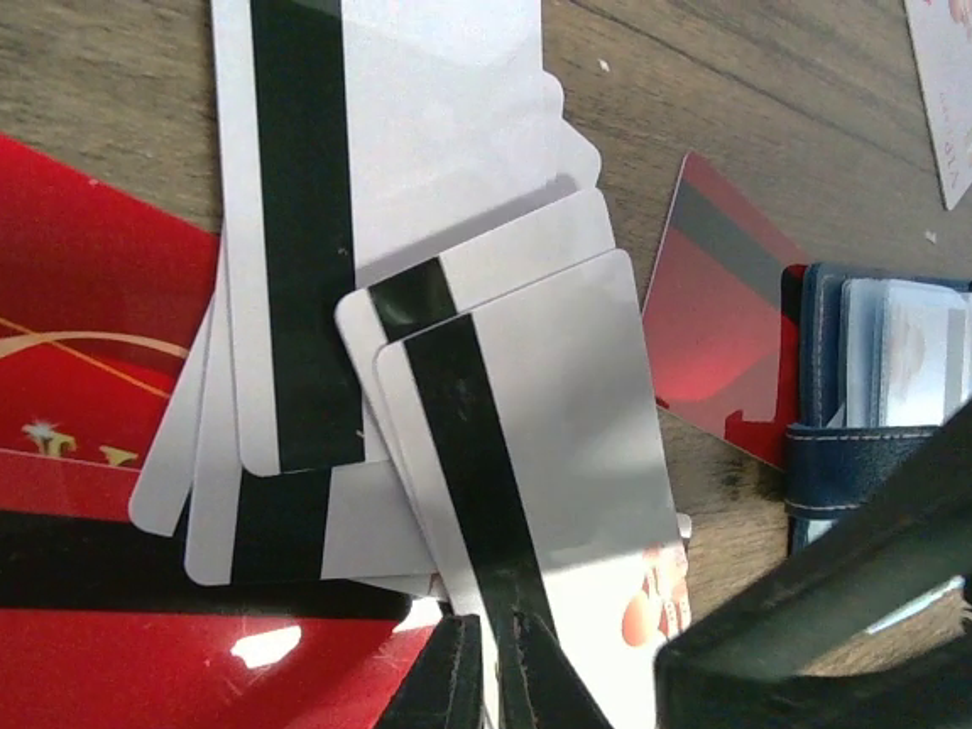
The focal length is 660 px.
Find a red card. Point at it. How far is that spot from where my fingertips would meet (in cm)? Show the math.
Where the fingertips would meet: pixel (491, 653), depth ≈ 9.5 cm
Red card: pixel (722, 303), depth ≈ 14.9 cm
Ahead = object depth - fingertip depth = 14.9 - 9.5 = 5.4 cm
Right of the fingertips ≈ 5.3 cm
Down from the fingertips ≈ -5.9 cm
Straight-line distance = sqrt(ahead^2 + right^2 + down^2) = sqrt(5.4^2 + 5.3^2 + (-5.9)^2) = 9.6 cm
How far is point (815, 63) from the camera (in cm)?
16.6
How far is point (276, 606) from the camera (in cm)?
9.1
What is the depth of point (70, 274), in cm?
7.5
